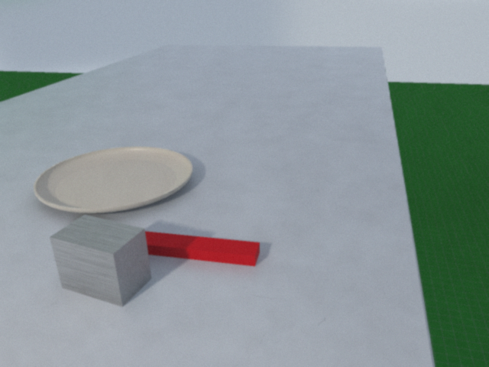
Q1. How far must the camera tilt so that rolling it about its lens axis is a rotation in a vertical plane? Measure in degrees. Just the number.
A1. 25

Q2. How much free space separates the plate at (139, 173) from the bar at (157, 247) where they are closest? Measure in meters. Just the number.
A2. 0.051

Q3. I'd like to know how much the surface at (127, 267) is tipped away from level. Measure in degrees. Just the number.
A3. 90

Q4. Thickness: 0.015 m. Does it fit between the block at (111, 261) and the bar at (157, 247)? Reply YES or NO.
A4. YES

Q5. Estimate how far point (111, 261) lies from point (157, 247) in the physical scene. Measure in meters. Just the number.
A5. 0.080

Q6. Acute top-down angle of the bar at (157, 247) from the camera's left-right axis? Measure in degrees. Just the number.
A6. 12

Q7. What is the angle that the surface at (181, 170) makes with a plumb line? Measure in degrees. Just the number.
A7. 71

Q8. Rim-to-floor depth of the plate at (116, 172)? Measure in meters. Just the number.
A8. 0.012

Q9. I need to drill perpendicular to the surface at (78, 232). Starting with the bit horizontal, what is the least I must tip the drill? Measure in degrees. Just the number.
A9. 90

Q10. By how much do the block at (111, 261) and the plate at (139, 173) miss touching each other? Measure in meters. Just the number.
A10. 0.080

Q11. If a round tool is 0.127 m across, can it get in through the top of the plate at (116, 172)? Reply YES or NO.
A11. YES

